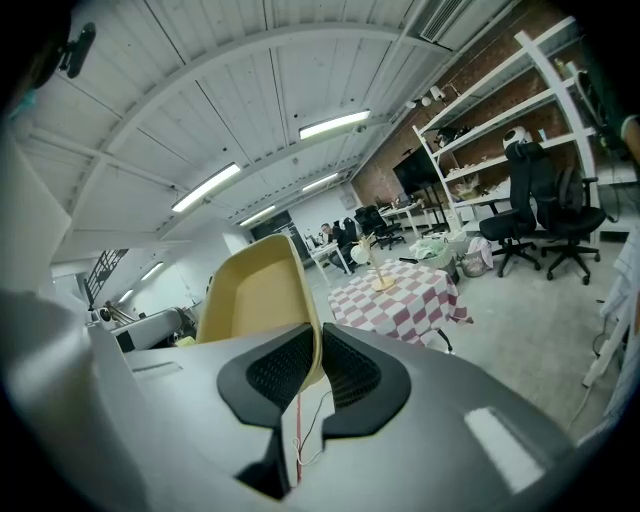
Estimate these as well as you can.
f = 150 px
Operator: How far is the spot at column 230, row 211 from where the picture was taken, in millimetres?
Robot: 3991 millimetres
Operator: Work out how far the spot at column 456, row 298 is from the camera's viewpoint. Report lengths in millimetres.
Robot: 624 millimetres
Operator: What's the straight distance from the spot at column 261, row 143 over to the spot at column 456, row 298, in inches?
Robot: 119.3 inches
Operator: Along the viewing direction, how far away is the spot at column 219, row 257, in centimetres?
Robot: 378.8 centimetres
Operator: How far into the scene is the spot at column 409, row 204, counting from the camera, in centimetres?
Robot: 319.9 centimetres
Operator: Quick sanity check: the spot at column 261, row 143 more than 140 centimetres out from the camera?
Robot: yes
